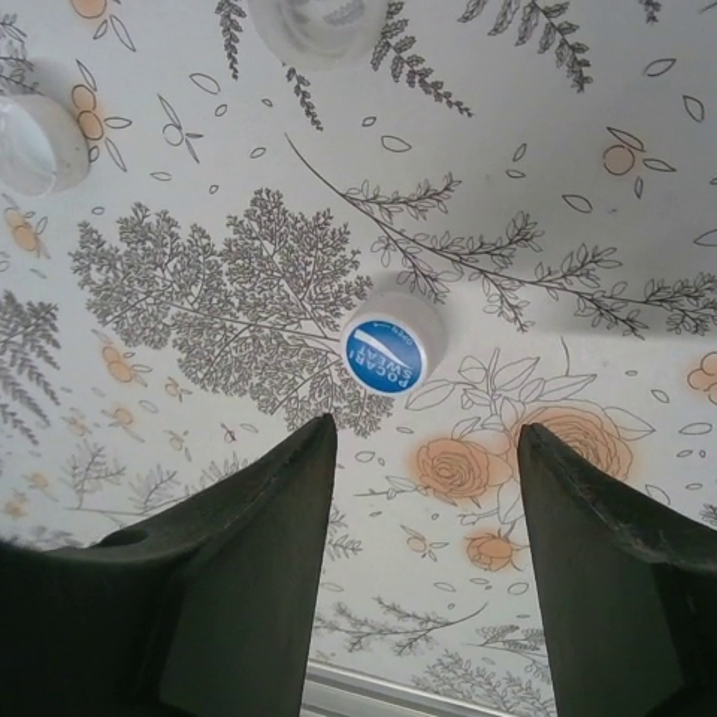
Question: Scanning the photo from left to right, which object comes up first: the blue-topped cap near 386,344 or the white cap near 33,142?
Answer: the white cap

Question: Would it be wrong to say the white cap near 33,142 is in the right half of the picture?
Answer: yes

